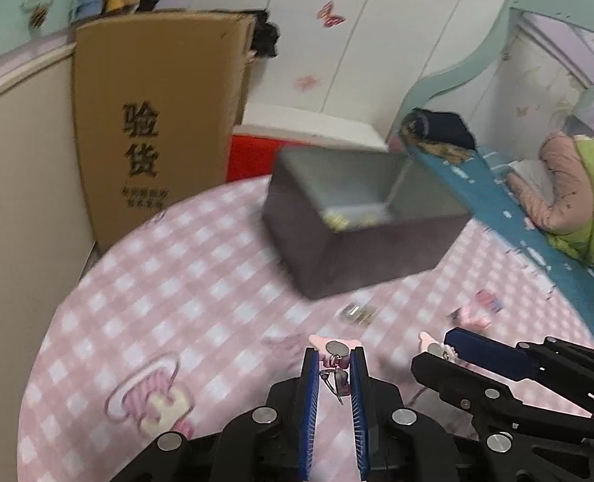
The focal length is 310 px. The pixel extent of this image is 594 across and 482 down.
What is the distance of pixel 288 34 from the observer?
3.843ft

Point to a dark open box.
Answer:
[359, 224]

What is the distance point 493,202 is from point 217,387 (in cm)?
137.3

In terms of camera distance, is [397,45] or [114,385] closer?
[114,385]

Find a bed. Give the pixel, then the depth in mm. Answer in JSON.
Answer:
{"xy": [560, 195], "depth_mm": 1048}

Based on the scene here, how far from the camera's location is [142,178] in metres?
0.810

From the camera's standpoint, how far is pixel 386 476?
0.186 ft

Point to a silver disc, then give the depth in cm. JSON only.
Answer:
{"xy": [335, 347], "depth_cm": 12.7}

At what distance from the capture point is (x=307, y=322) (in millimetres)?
198

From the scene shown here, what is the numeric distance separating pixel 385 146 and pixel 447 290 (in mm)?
1186

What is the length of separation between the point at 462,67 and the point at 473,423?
167.8cm

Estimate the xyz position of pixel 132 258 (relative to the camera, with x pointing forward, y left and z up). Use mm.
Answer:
(204, 120, -9)

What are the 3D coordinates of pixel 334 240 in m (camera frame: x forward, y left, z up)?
(0.171, -0.020, 0.000)

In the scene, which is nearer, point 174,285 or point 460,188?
point 174,285

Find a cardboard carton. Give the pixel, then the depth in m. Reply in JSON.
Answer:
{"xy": [156, 110], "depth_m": 0.680}

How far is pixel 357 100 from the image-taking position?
4.657ft

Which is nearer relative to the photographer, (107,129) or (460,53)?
(107,129)

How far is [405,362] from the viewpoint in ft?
0.616

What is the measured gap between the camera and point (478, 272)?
0.280 meters

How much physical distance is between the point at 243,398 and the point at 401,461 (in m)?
0.113

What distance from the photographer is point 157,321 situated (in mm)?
174
